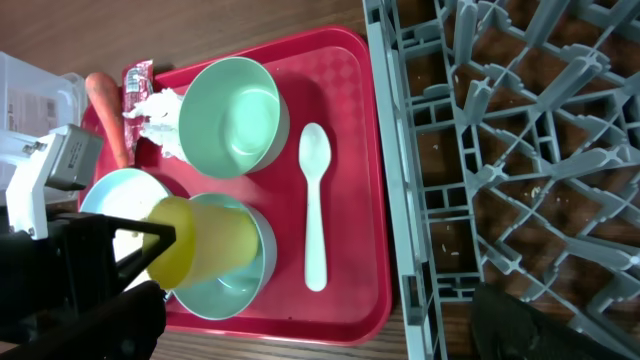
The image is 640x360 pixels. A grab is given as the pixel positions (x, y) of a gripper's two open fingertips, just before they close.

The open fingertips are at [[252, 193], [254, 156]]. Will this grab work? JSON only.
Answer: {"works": false, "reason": "blocked"}

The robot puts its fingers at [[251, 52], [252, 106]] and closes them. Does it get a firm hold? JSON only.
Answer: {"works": true}

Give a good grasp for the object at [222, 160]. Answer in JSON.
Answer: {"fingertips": [[271, 116], [308, 111]]}

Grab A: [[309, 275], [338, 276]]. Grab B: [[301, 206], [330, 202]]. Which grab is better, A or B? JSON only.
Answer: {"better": "B", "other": "off_balance"}

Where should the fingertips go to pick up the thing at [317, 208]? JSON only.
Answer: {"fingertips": [[300, 205], [334, 207]]}

